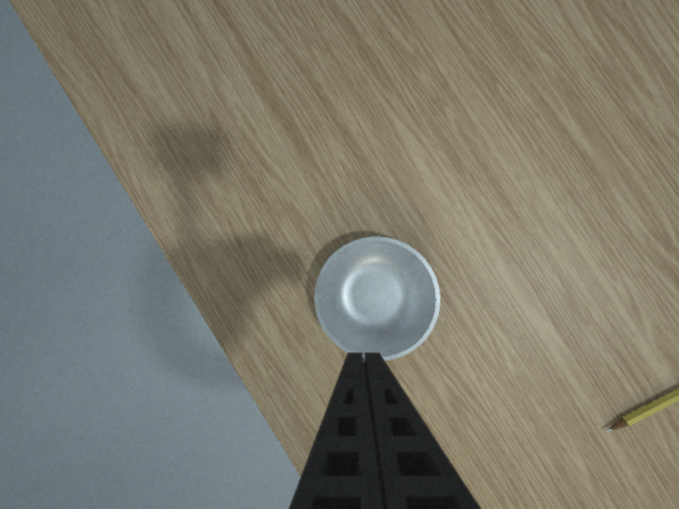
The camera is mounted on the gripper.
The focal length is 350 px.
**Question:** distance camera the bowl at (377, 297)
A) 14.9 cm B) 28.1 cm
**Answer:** B

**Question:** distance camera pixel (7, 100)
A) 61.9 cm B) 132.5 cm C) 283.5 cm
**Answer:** B

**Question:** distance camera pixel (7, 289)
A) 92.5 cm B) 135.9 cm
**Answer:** B

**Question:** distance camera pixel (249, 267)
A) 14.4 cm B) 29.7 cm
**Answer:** B

